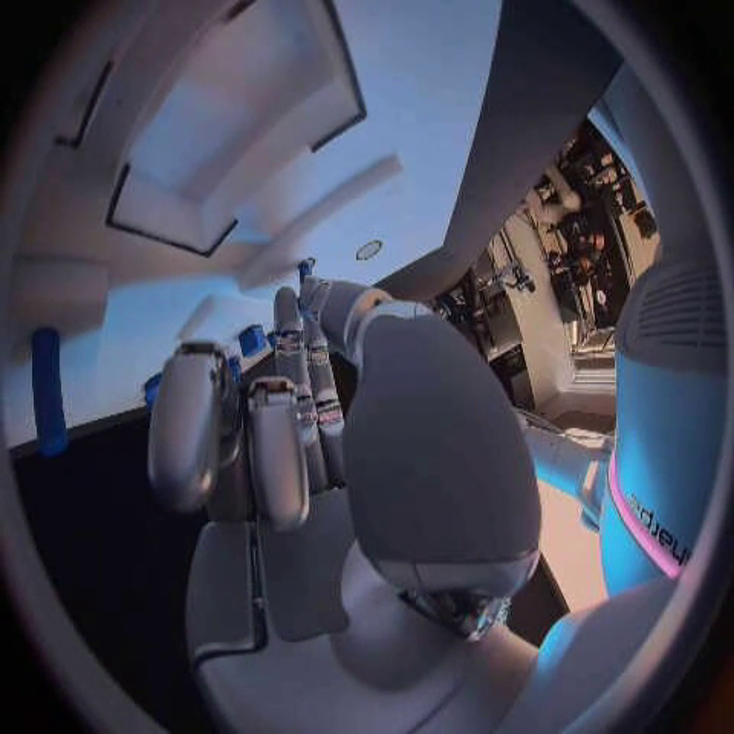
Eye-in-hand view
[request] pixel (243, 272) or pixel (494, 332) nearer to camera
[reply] pixel (243, 272)
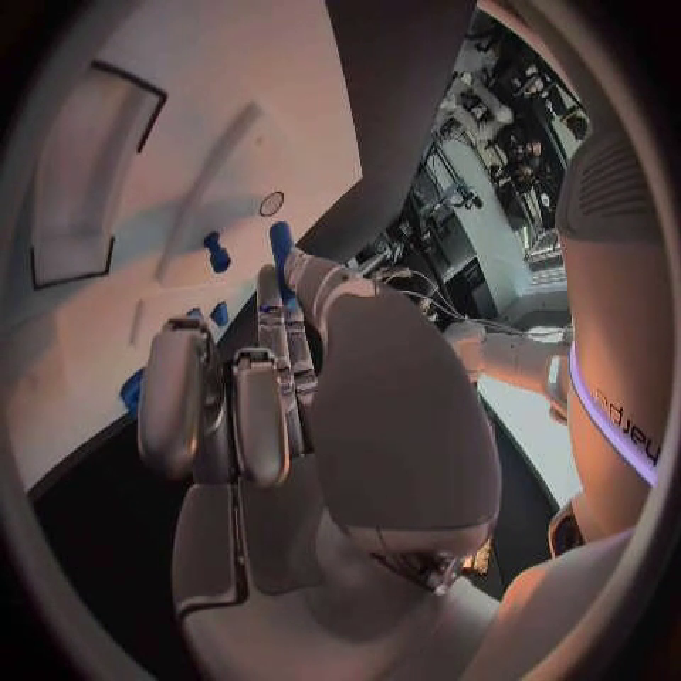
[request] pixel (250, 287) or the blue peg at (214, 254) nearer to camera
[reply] the blue peg at (214, 254)
